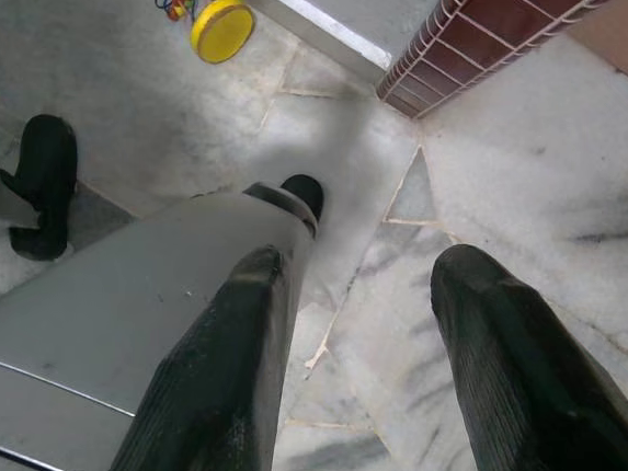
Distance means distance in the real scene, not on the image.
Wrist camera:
> What is the distance between the point at (420, 216) and the point at (612, 117), measured point to point? No need to be exact.
Roughly 12 inches in a straight line.
> Check whether the point at (362, 54) lies at a greater depth than the point at (420, 216). (Y/N)
N.
> Compute the norm of the vector from the point at (168, 9) to the point at (471, 191). No need to be exact.
Around 19 inches, point to point.
> Give me the depth of the point at (168, 9). No need to be exact.
Roughly 23 inches from the viewpoint.
